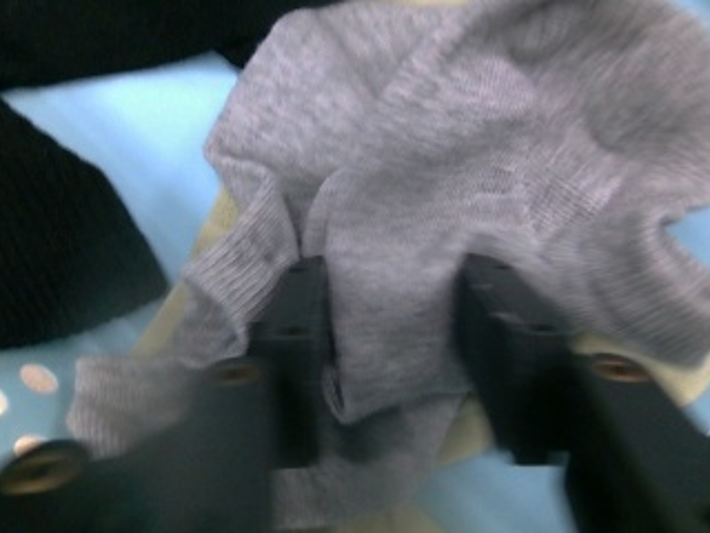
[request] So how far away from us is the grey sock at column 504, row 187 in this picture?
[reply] Around 0.098 m
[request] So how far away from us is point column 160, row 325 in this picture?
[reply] Around 0.127 m
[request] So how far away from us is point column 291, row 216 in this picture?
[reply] Around 0.096 m
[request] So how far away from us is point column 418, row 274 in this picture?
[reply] Around 0.094 m
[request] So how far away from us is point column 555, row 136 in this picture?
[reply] Around 0.098 m
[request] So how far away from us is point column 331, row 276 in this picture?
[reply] Around 0.093 m
